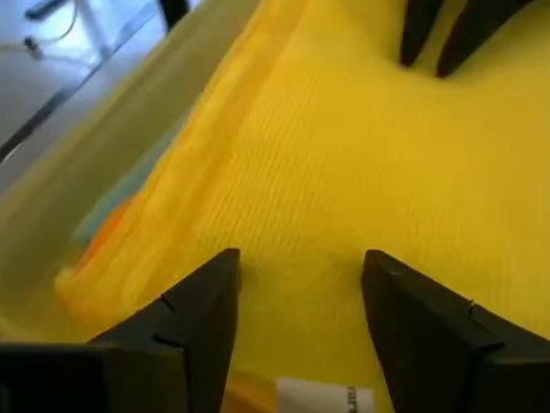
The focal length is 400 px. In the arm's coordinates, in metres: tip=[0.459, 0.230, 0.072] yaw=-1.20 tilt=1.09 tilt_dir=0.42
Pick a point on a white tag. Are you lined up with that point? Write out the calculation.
White tag: pixel (311, 401)
Spot straight below the gripper: (304, 278)
Offset right in the image ≈ 0.000 m
Offset up in the image ≈ -0.031 m
Image right, in the arm's axes = (cos(yaw), sin(yaw)) = (cos(-1.20), sin(-1.20)) = (0.362, -0.932)
Image up, in the arm's axes = (-sin(yaw), cos(yaw)) = (0.932, 0.362)
Move = offset right · image right + offset up · image up = 0.000 · (0.362, -0.932) + (-0.031) · (0.932, 0.362) = (-0.029, -0.011) m
Goal = tip + move = (0.459, 0.230) + (-0.029, -0.011) = (0.430, 0.219) m
Distance to move = √((-0.029)² + (-0.011)²) = 0.031 m
Lined up (within 0.02 m)? 0.031 ≥ 0.02, so no
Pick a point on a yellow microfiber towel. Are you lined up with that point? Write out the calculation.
Yellow microfiber towel: pixel (483, 172)
Spot straight below the gripper: (304, 278)
Offset right in the image ≈ 0.062 m
Offset up in the image ≈ 0.038 m
Image right, in the arm's axes = (cos(yaw), sin(yaw)) = (cos(-1.20), sin(-1.20)) = (0.362, -0.932)
Image up, in the arm's axes = (-sin(yaw), cos(yaw)) = (0.932, 0.362)
Move = offset right · image right + offset up · image up = 0.062 · (0.362, -0.932) + 0.038 · (0.932, 0.362) = (0.058, -0.044) m
Goal = tip + move = (0.459, 0.230) + (0.058, -0.044) = (0.517, 0.186) m
Distance to move = √(0.058² + (-0.044)²) = 0.073 m
Lined up (within 0.02 m)? 0.073 ≥ 0.02, so no
